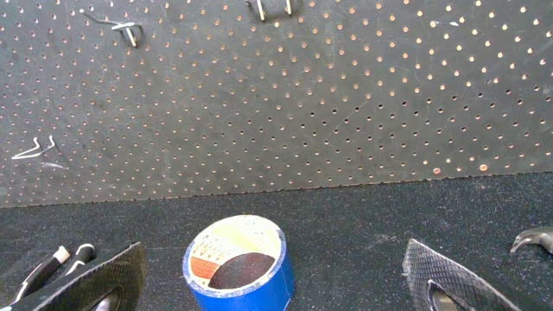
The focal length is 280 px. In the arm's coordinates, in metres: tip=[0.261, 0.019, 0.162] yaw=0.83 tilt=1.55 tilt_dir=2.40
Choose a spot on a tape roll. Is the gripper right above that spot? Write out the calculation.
Tape roll: pixel (240, 264)
Spot straight below the gripper: below the picture
Error right in the picture ≈ -0.064 m
Error up in the picture ≈ 0.125 m
Picture right, in the arm's axes = (cos(yaw), sin(yaw)) = (cos(0.83), sin(0.83)) = (0.675, 0.738)
Picture up, in the arm's axes = (-sin(yaw), cos(yaw)) = (-0.738, 0.675)
Move = error right * picture right + error up * picture up = -0.064 * (0.675, 0.738) + 0.125 * (-0.738, 0.675) = (-0.135, 0.037) m
Target = tip + move = (0.261, 0.019) + (-0.135, 0.037) = (0.126, 0.056) m
Length of the move = sqrt((-0.135)^2 + 0.037^2) = 0.140 m
Lined up (within 0.02 m)? 0.140 >= 0.02, so no
